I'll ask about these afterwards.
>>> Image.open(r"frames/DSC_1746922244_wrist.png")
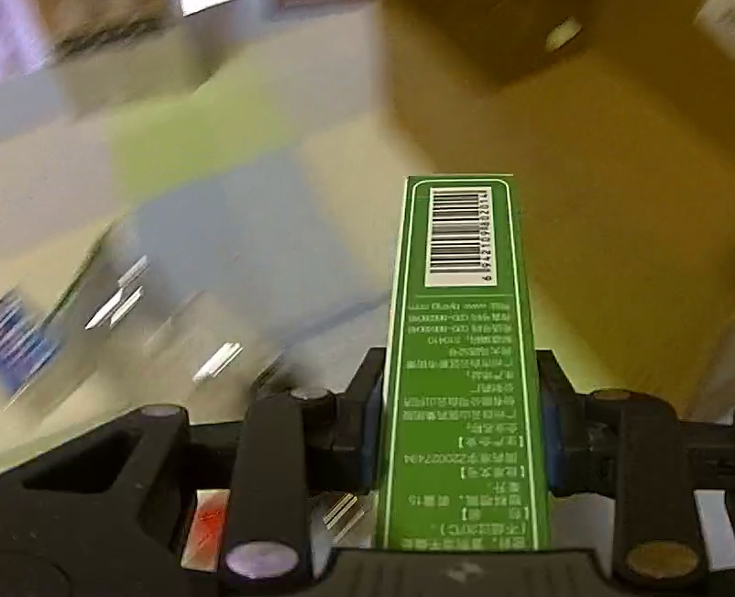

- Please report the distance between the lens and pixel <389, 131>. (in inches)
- Pixel <389, 131> sits about 21.1 in away.
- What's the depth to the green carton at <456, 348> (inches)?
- Close to 5.3 in.
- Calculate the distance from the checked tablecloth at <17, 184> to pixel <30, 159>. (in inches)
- Around 1.3 in.
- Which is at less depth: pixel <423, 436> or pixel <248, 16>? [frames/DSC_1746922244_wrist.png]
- That's pixel <423, 436>.
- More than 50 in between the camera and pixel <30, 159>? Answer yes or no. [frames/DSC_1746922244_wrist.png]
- no
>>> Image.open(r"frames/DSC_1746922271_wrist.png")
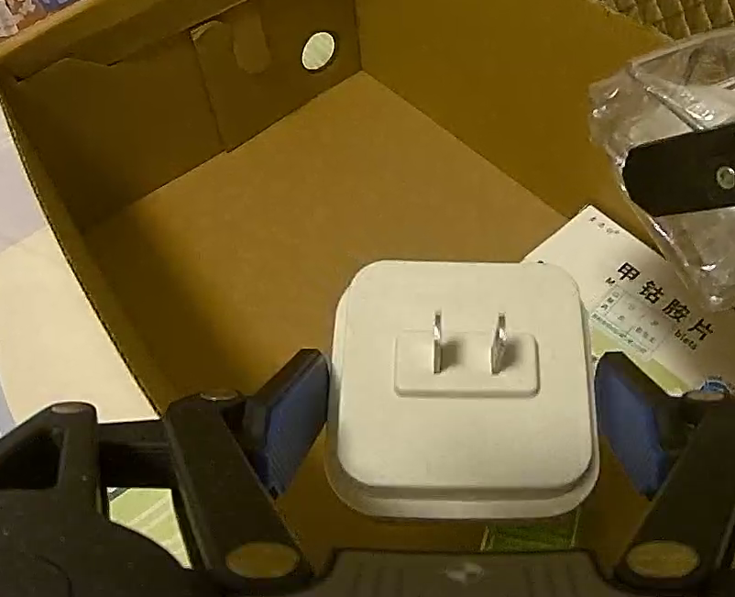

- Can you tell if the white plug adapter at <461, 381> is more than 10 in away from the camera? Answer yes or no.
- no
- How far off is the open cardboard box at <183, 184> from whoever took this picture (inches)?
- I'd say 15.1 in.
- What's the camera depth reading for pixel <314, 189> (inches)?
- Maybe 14.8 in.
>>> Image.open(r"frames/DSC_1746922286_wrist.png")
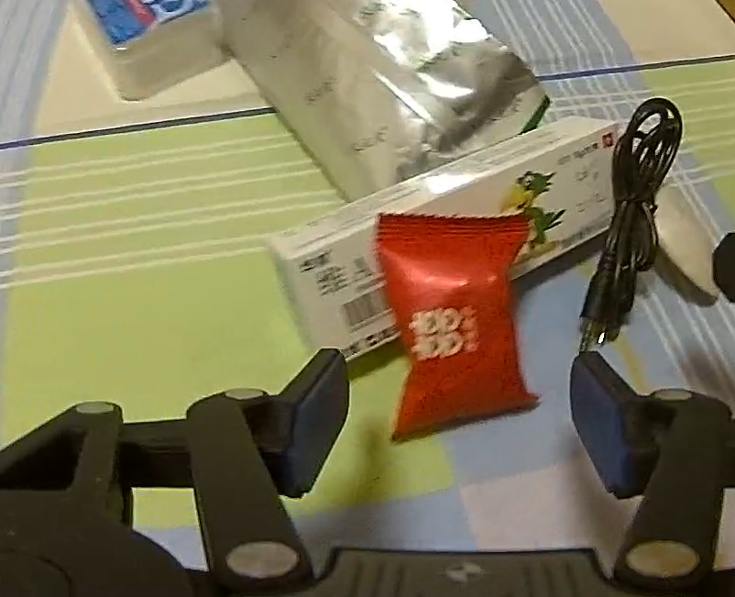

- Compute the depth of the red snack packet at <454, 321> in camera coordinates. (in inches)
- Depth: 7.6 in.
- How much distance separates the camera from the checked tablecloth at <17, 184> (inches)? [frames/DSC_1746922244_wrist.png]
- Around 21.5 in.
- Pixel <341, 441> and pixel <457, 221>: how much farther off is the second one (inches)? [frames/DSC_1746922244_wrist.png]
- Around 1.7 in deeper.
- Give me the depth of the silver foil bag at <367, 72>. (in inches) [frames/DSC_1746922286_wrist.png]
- Its depth is about 9.4 in.
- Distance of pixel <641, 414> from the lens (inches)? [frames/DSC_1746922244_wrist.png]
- Roughly 3.7 in.
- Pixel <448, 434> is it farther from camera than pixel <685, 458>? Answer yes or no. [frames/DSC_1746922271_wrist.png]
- yes
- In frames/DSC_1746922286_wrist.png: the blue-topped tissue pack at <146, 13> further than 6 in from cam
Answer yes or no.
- yes
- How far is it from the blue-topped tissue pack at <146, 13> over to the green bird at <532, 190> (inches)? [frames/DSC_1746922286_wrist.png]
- They're about 7.3 in apart.
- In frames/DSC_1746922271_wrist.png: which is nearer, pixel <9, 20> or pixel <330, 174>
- Closer: pixel <330, 174>
